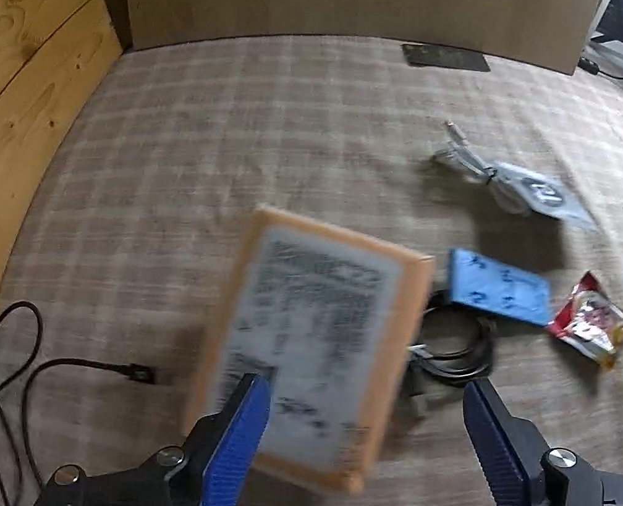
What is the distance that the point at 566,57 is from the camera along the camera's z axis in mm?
362

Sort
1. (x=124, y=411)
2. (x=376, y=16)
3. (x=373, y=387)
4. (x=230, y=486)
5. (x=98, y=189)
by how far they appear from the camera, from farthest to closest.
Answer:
(x=376, y=16) > (x=98, y=189) > (x=124, y=411) > (x=373, y=387) > (x=230, y=486)

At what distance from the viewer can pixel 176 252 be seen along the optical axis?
0.829 ft

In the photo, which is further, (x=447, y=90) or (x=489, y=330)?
(x=447, y=90)

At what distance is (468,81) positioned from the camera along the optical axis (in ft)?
1.167

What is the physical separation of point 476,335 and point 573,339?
76 millimetres

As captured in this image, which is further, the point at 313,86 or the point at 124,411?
the point at 313,86

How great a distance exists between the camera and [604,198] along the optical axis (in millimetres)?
277

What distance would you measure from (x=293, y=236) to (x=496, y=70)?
0.364 meters

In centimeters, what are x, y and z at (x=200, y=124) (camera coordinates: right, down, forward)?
(-10.2, -11.6, 32.1)

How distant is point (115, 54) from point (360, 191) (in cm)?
38.5

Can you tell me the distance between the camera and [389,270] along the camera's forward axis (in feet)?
0.541

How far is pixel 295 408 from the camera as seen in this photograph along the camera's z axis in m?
0.152

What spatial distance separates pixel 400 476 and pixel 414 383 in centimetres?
5.4

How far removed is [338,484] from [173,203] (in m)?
0.223

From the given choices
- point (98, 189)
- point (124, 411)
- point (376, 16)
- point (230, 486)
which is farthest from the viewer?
point (376, 16)

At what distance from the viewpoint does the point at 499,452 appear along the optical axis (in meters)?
0.073

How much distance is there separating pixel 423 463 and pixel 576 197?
261mm

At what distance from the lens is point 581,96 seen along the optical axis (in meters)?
0.362

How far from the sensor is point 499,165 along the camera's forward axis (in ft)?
0.894

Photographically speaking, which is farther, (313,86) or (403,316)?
(313,86)

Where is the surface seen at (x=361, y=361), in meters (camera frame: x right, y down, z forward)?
(0.021, 0.046, 0.155)

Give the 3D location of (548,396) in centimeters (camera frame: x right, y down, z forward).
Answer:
(14.8, 9.0, 19.3)
